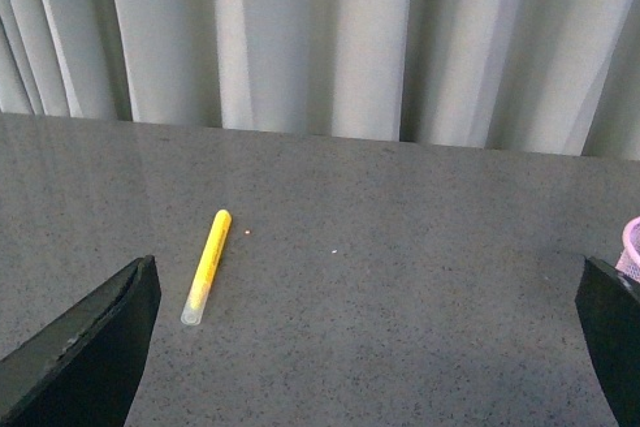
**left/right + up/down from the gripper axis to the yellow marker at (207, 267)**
10.1 cm left / 22.3 cm down

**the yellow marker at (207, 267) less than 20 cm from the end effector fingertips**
no

